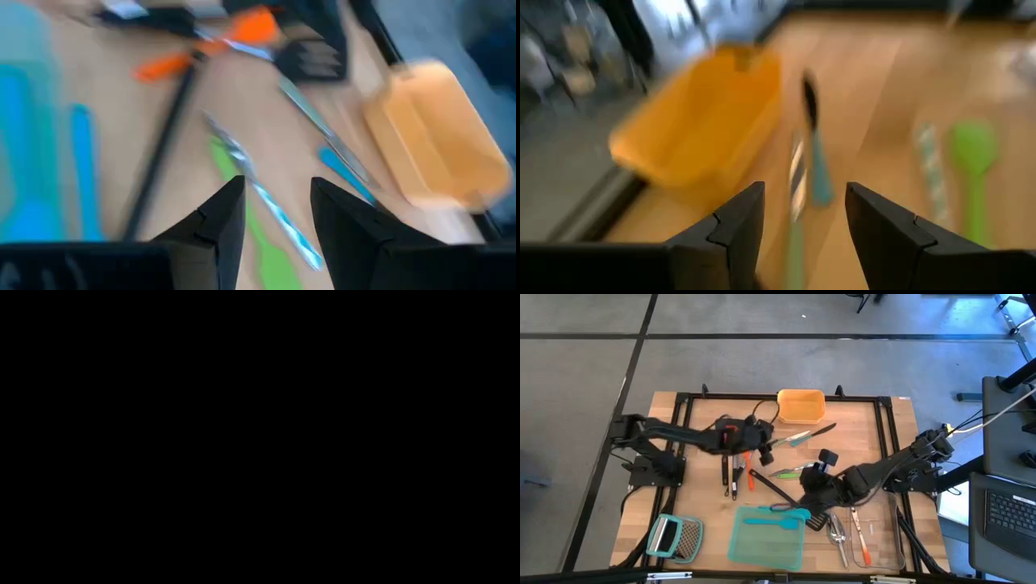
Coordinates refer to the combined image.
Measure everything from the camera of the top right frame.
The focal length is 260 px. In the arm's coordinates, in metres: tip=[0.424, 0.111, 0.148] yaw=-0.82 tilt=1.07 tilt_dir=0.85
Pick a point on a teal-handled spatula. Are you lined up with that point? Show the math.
Teal-handled spatula: pixel (818, 174)
Where the gripper would land if it went straight down: (825, 286)
Error right in the picture: about 0.004 m
Error up in the picture: about 0.118 m
Picture right, in the arm's axes = (cos(yaw), sin(yaw)) = (cos(-0.82), sin(-0.82)) = (0.682, -0.731)
Picture up, in the arm's axes = (-sin(yaw), cos(yaw)) = (0.731, 0.682)
Move = error right * picture right + error up * picture up = 0.004 * (0.682, -0.731) + 0.118 * (0.731, 0.682) = (0.089, 0.078) m
New position = tip + move = (0.424, 0.111) + (0.089, 0.078) = (0.513, 0.189) m
Length of the move = sqrt(0.089^2 + 0.078^2) = 0.118 m
Lined up (within 0.02 m)? 0.118 >= 0.02, so no
